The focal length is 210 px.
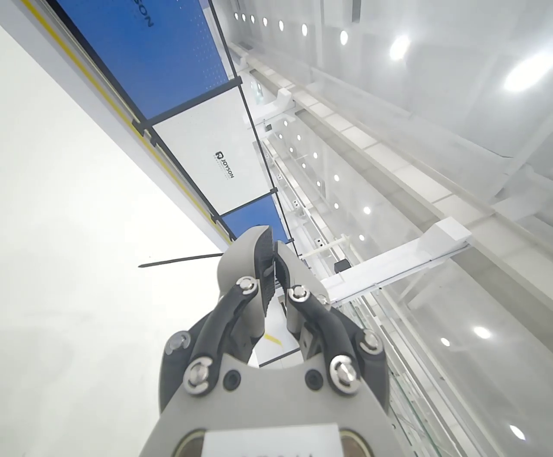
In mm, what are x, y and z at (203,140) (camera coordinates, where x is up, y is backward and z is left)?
(1061, -2040, 732)

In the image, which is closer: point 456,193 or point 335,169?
point 456,193

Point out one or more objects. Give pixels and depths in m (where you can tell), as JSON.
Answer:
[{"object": "white counter", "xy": [65, 217], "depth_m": 0.211}, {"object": "zip tie", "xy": [182, 259]}]

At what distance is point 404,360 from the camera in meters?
4.349

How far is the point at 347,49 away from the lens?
14.449 ft

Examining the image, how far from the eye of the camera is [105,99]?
146.0 cm

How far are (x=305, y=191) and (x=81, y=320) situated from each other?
671.9 centimetres

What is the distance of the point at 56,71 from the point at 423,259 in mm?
4573

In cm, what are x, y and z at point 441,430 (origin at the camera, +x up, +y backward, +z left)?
(-387.8, -376.1, -347.6)

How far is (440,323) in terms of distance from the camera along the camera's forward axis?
371.7 cm

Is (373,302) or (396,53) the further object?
(373,302)

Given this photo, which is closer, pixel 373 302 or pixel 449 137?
pixel 449 137

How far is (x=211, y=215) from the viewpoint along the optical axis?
2731 mm

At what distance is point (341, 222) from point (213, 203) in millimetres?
4325

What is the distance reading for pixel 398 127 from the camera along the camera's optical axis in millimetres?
3878

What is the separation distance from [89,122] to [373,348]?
459 millimetres

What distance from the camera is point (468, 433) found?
3.337 meters

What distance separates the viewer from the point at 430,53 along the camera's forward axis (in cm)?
295.9
